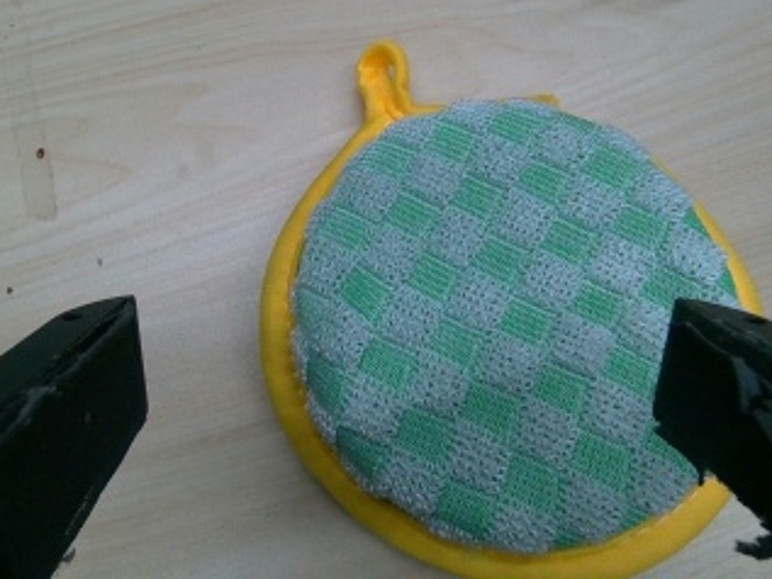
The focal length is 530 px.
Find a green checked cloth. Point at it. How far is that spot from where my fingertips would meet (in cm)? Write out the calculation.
Where the fingertips would meet: at (395, 322), depth: about 11.4 cm
Green checked cloth: at (510, 244), depth: about 13.1 cm
Forward = object depth - fingertip depth = 13.1 - 11.4 = 1.7 cm
Right of the fingertips: about 3.0 cm
Down from the fingertips: about -1.8 cm
Total distance = sqrt(forward^2 + right^2 + down^2) = sqrt(1.7^2 + 3.0^2 + (-1.8)^2) = 3.9 cm
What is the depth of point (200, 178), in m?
0.162
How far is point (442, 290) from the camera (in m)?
0.129
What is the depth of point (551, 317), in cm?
12.5
